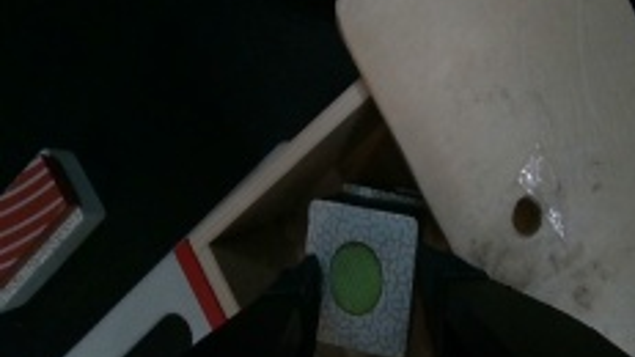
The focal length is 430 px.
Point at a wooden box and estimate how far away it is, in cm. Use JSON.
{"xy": [523, 59], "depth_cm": 13.8}
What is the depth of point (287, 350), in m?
0.095
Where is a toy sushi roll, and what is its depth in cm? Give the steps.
Location: (361, 275)
Endpoints: (324, 271), (414, 277)
Size in pixels = sqrt((414 - 324)^2 + (277 - 271)^2) = 90 px
Physical size: about 2.8 cm
Depth = focal length * physical size / size in pixels = 430 * 2.8 / 90 = 13.4 cm
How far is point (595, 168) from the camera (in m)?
0.137
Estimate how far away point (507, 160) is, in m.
0.140
